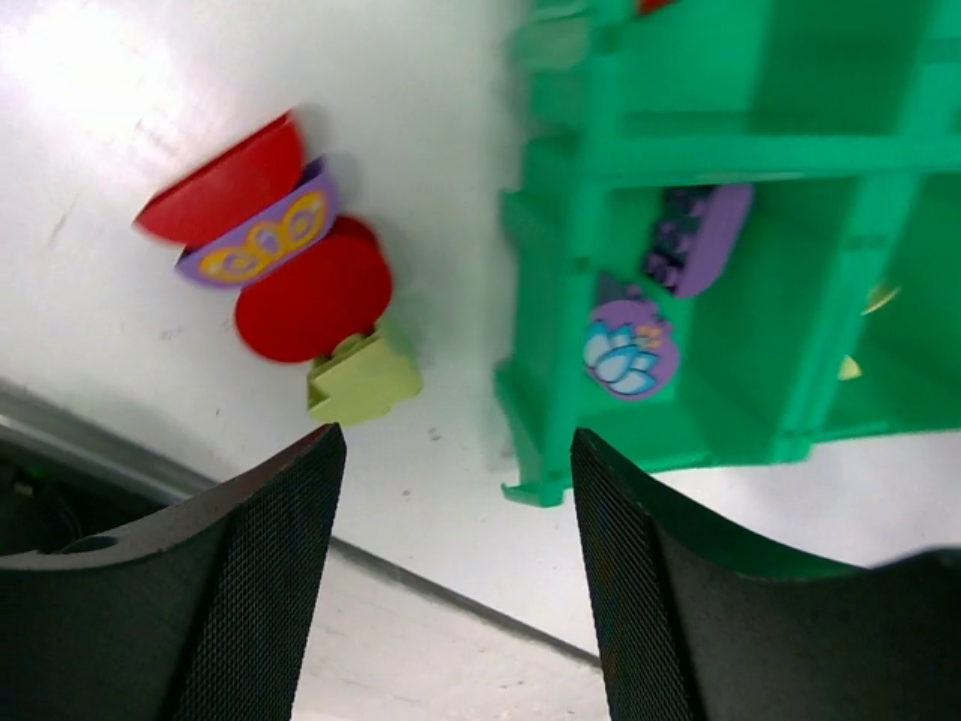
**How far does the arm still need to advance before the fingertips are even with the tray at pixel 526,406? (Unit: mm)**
71 millimeters

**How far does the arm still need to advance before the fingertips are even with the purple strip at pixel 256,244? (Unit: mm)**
81 millimeters

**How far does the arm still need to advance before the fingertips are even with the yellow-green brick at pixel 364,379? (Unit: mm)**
60 millimeters

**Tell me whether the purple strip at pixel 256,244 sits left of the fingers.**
yes

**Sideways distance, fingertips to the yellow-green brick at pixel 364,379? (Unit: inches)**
1.6 inches to the left

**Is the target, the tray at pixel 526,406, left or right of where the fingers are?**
right

